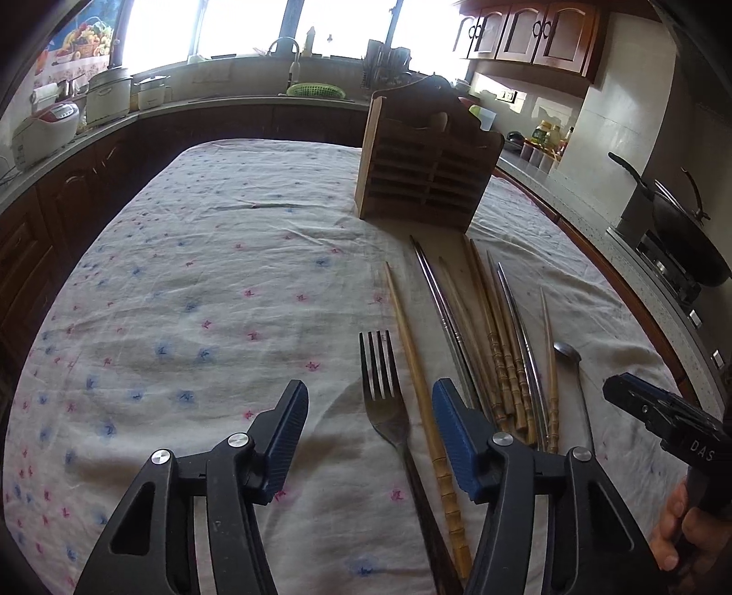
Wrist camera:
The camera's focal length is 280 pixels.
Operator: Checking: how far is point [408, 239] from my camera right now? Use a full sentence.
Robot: Point [408, 239] is at a depth of 30.2 centimetres.
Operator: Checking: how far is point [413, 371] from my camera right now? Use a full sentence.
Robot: Point [413, 371] is at a depth of 18.5 centimetres.
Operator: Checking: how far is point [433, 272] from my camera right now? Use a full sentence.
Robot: Point [433, 272] is at a depth of 26.9 centimetres.
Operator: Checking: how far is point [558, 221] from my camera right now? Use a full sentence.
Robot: Point [558, 221] is at a depth of 54.0 centimetres.
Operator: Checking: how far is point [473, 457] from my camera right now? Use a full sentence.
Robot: Point [473, 457] is at a depth of 7.2 centimetres.
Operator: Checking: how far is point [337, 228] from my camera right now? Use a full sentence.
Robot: Point [337, 228] is at a depth of 28.8 centimetres.
